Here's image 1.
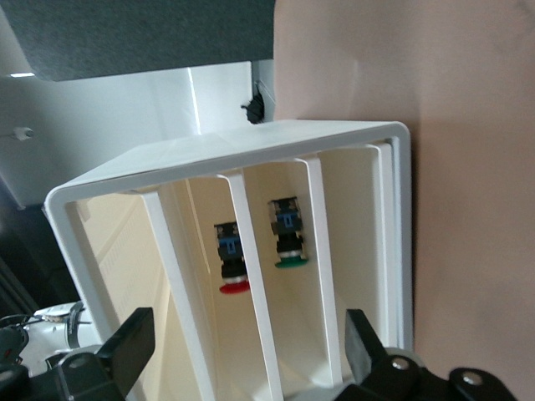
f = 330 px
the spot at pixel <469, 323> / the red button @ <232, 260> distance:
225 mm
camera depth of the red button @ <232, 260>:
350 mm
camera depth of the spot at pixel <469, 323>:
259 mm
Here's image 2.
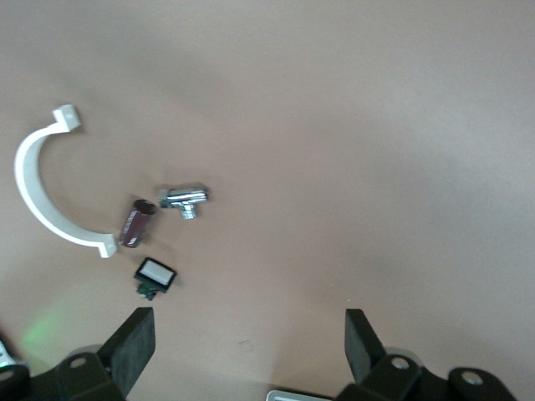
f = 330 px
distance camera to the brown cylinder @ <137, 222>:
405 mm
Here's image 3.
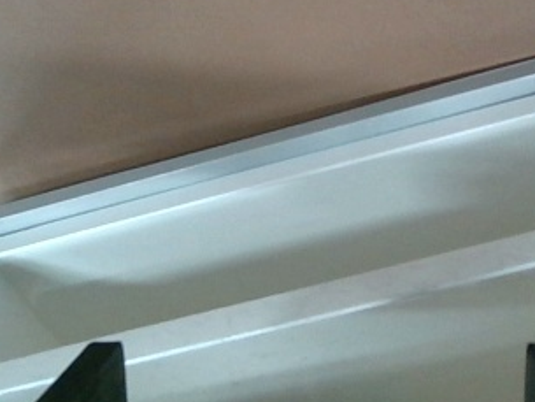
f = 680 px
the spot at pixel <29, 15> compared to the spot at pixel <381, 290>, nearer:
the spot at pixel <381, 290>
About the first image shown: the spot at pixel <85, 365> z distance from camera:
106 mm
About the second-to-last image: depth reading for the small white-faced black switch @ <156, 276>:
441 mm
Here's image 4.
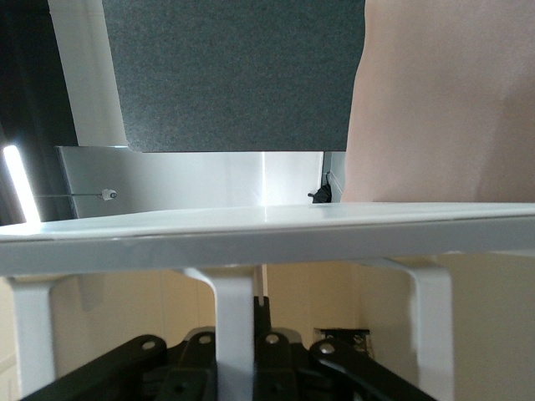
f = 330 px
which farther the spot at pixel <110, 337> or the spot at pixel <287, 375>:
the spot at pixel <110, 337>
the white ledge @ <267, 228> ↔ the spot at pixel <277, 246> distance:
6 mm
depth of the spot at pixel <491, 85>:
210 mm
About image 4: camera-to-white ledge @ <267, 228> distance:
99 mm
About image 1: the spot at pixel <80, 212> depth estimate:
250 mm
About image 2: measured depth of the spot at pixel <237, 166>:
390 mm
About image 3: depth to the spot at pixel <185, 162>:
264 mm
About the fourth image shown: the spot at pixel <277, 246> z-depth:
99 mm
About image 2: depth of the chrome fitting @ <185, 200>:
393 mm
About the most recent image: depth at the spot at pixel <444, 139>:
264 mm
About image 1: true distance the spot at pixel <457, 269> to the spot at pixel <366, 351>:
189 mm
